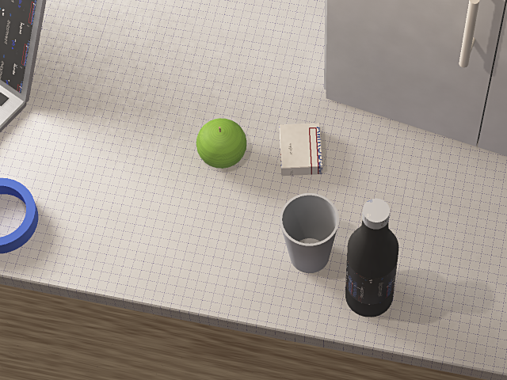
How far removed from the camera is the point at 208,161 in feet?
6.023

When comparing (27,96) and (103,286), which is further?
(27,96)

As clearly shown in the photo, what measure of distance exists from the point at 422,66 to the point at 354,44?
0.090 m

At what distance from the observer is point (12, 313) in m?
2.639

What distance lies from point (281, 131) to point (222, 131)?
0.291 feet

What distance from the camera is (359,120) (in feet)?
6.217

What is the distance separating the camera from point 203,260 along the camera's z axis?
1.805 m

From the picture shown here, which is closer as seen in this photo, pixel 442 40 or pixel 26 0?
pixel 442 40

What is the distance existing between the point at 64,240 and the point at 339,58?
42.5 centimetres

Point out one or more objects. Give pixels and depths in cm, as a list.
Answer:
- cup (309,228): 179.1 cm

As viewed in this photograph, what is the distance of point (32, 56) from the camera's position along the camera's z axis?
1866mm

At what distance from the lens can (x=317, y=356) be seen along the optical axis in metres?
2.576

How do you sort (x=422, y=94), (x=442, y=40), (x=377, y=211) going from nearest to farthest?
1. (x=377, y=211)
2. (x=442, y=40)
3. (x=422, y=94)

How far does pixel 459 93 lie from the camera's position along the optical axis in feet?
5.821

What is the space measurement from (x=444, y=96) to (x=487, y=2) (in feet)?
0.723

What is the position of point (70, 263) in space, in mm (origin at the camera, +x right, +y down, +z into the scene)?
(-234, 94, 1810)

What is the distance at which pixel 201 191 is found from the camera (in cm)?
185.3

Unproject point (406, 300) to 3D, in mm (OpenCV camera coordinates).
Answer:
(192, 138, 1768)
